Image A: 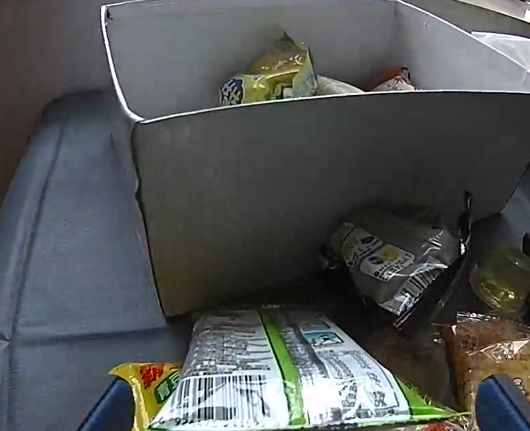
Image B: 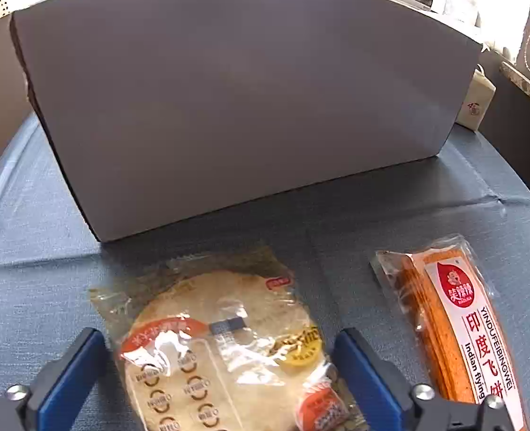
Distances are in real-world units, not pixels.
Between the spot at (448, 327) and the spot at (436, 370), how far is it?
2.1 centimetres.
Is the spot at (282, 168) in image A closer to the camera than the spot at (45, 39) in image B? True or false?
False.
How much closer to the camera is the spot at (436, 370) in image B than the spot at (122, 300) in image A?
12.8 centimetres.
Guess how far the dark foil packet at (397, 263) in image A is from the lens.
18.4 centimetres.
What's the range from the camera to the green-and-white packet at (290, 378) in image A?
11.1 centimetres.
